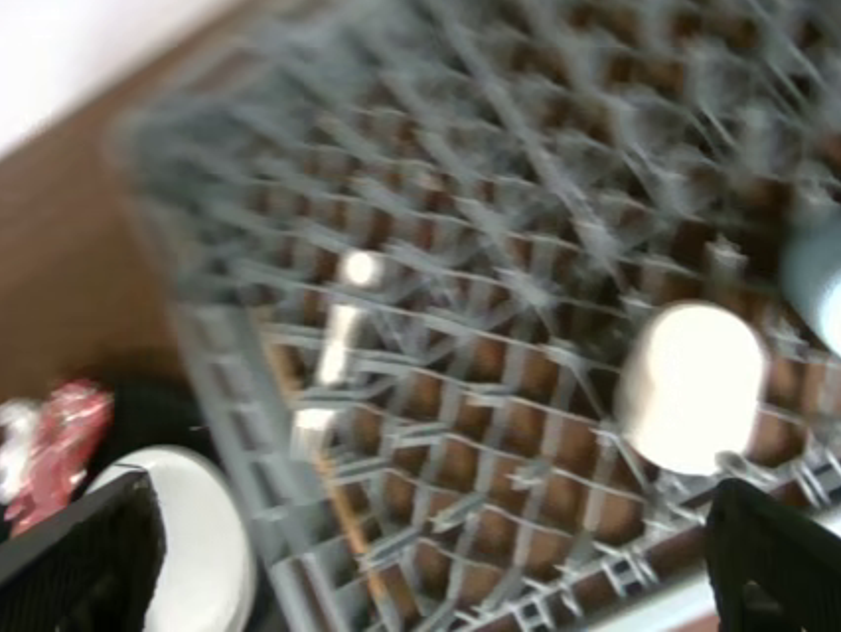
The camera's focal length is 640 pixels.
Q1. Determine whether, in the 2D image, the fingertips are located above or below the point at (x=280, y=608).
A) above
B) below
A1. A)

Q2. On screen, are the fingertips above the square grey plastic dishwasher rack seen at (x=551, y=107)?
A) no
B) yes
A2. A)

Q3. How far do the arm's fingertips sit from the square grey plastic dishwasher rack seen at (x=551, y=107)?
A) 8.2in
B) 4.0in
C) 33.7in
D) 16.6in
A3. D)

